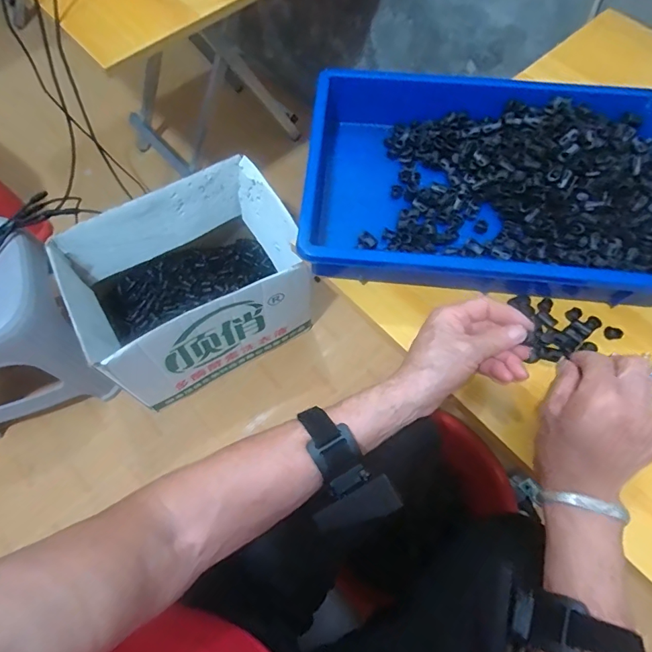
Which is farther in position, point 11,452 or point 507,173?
point 11,452

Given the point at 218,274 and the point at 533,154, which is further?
the point at 218,274

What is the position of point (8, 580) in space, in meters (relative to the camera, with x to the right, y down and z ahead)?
(-0.158, 0.126, 0.197)

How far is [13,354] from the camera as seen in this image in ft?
2.212

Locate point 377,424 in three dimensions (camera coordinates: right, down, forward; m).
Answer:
(0.039, 0.079, 0.344)

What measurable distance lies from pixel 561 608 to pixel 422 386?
0.552 feet

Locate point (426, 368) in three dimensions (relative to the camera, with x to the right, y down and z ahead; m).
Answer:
(0.078, 0.035, 0.351)

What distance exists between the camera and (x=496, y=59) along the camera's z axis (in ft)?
2.690

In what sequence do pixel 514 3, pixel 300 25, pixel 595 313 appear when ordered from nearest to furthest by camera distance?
1. pixel 595 313
2. pixel 514 3
3. pixel 300 25

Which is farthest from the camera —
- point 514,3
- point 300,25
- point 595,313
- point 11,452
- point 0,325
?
point 300,25

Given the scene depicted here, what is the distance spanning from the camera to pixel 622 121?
1.663 ft

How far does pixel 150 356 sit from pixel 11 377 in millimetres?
406

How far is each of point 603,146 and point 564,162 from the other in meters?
0.038

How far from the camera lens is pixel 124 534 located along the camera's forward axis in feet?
0.838

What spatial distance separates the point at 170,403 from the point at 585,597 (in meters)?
0.752

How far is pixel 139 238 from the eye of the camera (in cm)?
81.6

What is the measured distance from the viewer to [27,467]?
2.670 feet

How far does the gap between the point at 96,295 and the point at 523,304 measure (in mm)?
772

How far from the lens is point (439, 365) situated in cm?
35.1

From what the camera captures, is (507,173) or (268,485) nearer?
(268,485)

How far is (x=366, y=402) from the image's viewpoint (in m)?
0.344

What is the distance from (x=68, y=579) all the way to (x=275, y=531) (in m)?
0.248

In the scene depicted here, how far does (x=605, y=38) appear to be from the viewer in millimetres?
628
